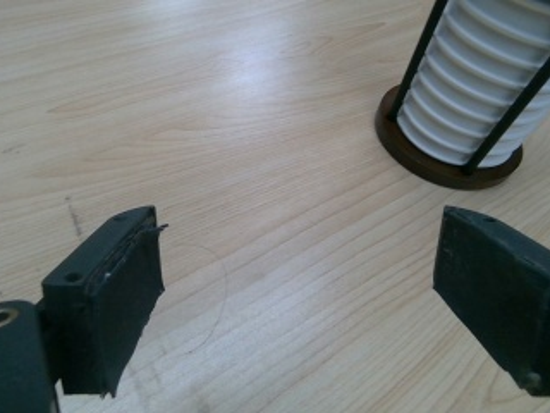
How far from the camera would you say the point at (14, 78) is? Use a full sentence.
The z-distance from the camera to the point at (14, 78) is 10.5 inches.
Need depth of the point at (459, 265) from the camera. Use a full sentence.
The point at (459, 265) lies at roughly 3.6 inches from the camera.
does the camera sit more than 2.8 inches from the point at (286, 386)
yes
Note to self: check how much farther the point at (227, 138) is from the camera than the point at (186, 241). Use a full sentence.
Seen from the camera, the point at (227, 138) lies further off than the point at (186, 241) by about 2.0 inches.
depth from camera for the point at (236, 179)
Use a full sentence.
In camera coordinates, the point at (236, 179) has a depth of 9.4 inches.
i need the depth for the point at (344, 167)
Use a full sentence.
The distance between the lens and the point at (344, 167) is 10.1 inches.
